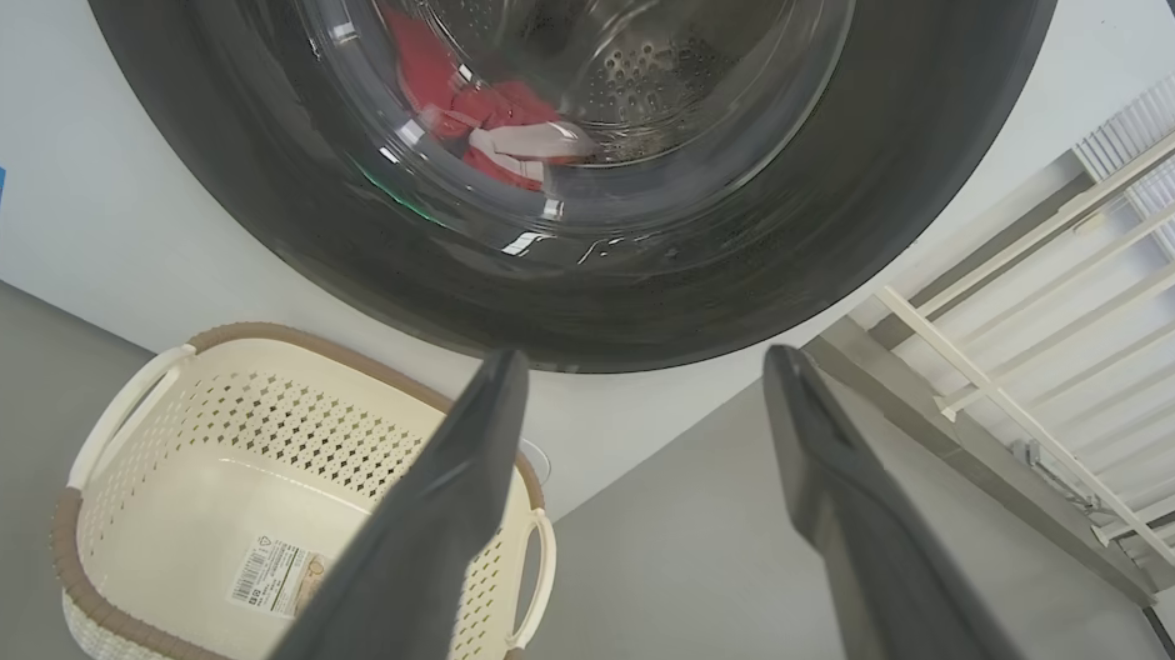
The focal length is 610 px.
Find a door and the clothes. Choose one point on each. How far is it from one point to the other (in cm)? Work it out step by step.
Door: at (943, 79), depth ≈ 32.8 cm
Clothes: at (470, 105), depth ≈ 43.9 cm
Difference across the image ≈ 29.0 cm
Depth difference = 43.9 - 32.8 = 11.1 cm
Straight-line distance = √(difference across the image² + depth difference²) = √(29.0² + 11.1²) = 31.1 cm
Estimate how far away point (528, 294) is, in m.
0.426
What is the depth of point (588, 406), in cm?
54.9
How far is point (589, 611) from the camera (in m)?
0.684
